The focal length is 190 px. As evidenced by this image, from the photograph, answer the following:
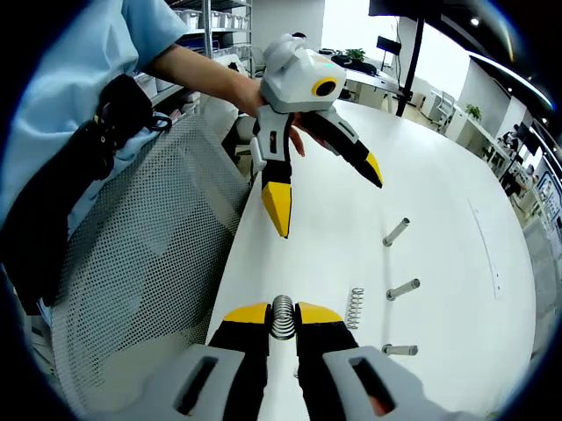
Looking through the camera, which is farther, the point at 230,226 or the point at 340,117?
the point at 230,226

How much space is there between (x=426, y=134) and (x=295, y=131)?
65.5cm

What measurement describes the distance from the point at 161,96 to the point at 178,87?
0.271m

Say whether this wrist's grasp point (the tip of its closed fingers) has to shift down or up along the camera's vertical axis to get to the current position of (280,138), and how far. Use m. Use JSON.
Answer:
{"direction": "up", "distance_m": 0.138}

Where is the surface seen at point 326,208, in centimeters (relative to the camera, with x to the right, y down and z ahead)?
(6.6, -1.4, 28.7)

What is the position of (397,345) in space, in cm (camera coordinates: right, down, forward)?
(14.7, 16.6, 16.4)

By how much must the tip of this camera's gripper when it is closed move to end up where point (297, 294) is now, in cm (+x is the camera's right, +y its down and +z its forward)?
(1.2, 3.1, 8.4)

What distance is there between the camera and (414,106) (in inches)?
122.81

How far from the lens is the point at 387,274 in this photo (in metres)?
0.223

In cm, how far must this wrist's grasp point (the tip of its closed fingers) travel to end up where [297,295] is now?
9.0

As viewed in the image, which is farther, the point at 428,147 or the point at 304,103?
the point at 428,147

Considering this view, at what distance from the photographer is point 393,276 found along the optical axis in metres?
0.221

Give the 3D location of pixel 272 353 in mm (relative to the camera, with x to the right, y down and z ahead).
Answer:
(-13, 153, 166)

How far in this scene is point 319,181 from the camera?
32.0 cm

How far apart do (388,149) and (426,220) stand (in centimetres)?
22.6

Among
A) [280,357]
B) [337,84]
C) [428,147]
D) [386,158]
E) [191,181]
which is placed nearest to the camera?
[337,84]

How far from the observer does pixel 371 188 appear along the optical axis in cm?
31.9

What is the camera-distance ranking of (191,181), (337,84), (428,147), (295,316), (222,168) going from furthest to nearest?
(428,147) > (222,168) > (191,181) > (337,84) > (295,316)

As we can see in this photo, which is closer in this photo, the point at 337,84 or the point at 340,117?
the point at 337,84

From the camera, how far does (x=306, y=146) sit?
1.264ft

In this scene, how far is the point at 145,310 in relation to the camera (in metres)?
0.141

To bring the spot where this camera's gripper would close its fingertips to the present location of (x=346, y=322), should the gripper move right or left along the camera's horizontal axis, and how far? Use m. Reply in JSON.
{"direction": "right", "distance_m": 0.071}

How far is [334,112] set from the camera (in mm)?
203

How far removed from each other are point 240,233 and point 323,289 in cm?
13.5

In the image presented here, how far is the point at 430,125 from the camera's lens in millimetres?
2572

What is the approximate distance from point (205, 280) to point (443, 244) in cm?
40.8

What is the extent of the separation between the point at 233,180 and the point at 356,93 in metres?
2.975
